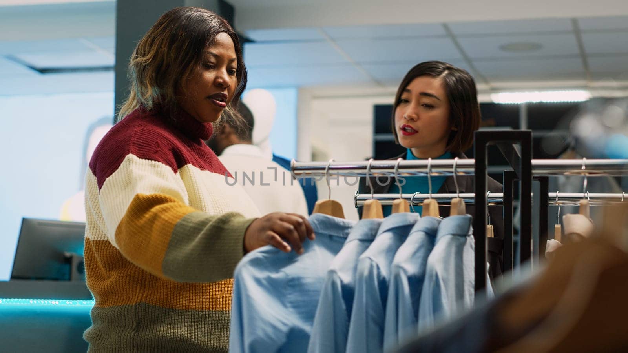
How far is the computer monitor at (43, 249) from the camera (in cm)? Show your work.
Edge pixels: (15, 249), (83, 249)
Real size ≈ 30.0 cm
Size in the image = 83 − 15 = 68 px
Focal length ≈ 700 px
Distance from the camera = focal length × real size / size in the image = 700 × 30.0 / 68 = 308.8 cm
